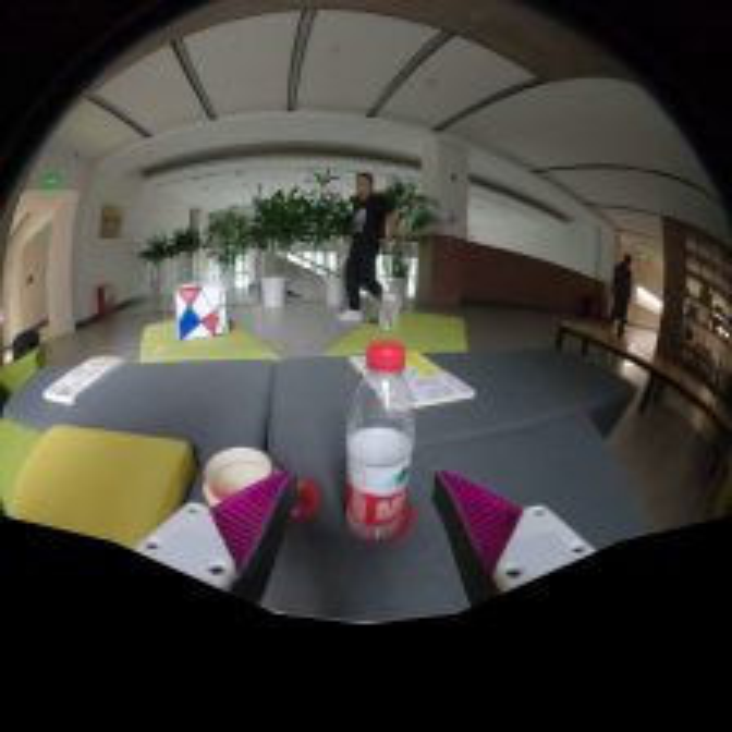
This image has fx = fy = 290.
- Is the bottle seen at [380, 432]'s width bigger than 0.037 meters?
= yep
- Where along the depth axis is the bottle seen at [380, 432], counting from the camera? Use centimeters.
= 23.5
